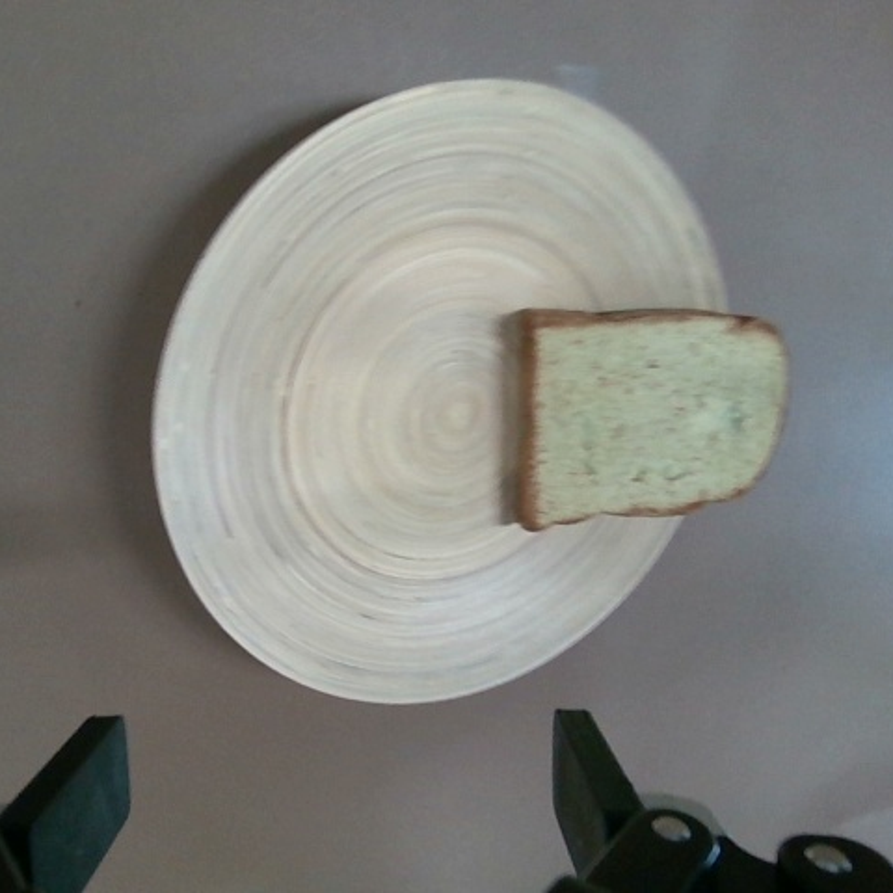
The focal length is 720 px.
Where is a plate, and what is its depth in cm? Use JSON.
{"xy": [330, 426], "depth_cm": 34.5}
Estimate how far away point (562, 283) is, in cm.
36.8
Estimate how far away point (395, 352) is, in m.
0.349
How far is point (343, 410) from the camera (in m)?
0.346
